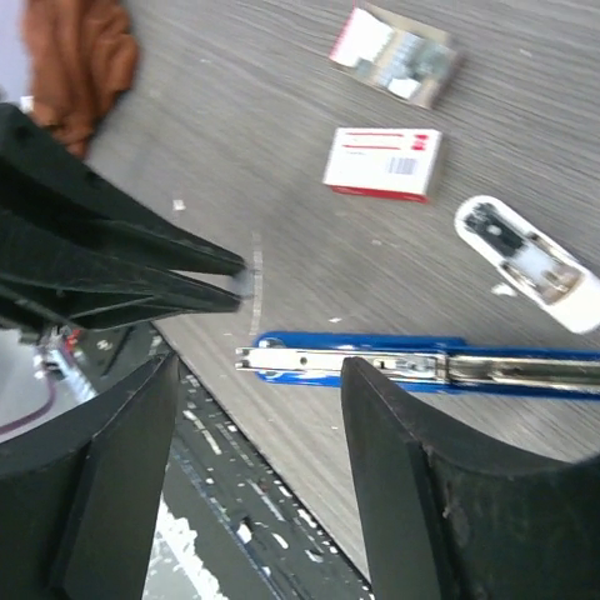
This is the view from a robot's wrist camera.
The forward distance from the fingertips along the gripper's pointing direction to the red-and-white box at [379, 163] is 6.9 in.
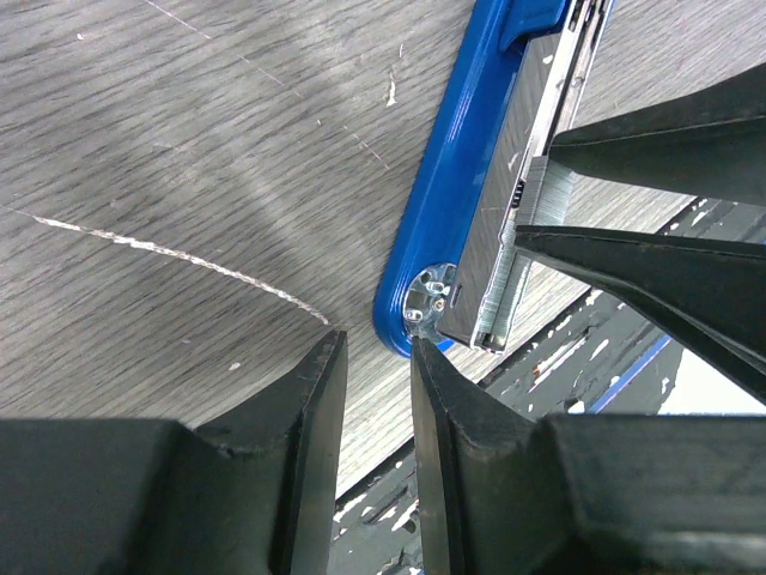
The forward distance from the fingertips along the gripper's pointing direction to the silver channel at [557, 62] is 2.1 in.
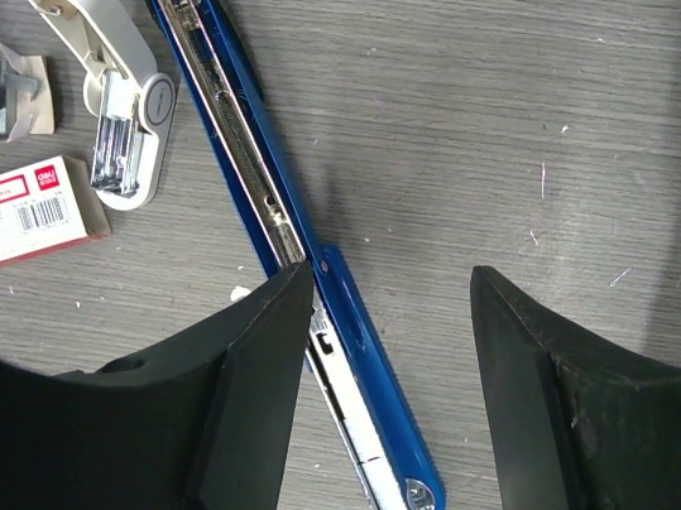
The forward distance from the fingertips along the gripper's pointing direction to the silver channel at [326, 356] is 0.3 in.
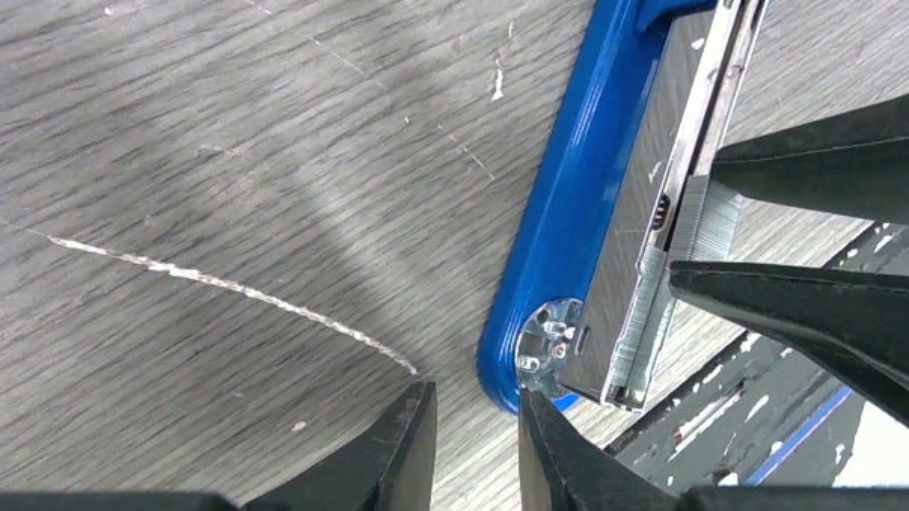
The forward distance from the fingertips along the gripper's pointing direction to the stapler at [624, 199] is 1.3 in.
